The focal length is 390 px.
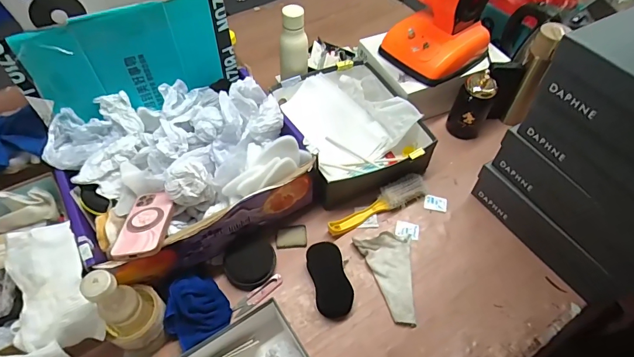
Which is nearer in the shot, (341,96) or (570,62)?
(570,62)

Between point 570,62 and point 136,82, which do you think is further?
point 136,82

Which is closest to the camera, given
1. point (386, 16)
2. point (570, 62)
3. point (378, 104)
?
point (570, 62)

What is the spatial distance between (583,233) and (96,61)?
2.799ft

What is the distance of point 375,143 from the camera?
2.810 feet

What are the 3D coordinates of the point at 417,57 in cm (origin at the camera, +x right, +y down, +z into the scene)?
(21.9, -26.3, 84.8)

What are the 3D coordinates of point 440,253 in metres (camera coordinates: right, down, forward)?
(0.235, 0.142, 0.741)

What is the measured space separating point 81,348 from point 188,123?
1.356 ft

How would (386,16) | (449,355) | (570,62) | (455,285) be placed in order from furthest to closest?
(386,16) → (455,285) → (449,355) → (570,62)

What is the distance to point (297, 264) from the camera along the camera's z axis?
2.346 ft

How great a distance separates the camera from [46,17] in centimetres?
57.7

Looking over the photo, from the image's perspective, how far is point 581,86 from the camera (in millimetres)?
520

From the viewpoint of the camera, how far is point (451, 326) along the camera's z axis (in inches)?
25.65

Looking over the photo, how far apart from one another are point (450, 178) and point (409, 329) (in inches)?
13.70

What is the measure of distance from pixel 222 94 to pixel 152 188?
0.207 meters

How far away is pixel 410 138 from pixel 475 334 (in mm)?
402

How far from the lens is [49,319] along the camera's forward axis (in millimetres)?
539

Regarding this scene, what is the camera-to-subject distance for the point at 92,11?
60.1 centimetres

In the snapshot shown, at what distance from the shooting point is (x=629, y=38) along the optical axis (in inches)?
20.79

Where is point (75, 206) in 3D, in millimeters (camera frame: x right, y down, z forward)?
(-393, 46, 632)

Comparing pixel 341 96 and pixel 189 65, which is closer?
pixel 189 65

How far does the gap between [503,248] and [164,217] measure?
62.4cm

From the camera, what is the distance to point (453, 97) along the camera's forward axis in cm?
89.3
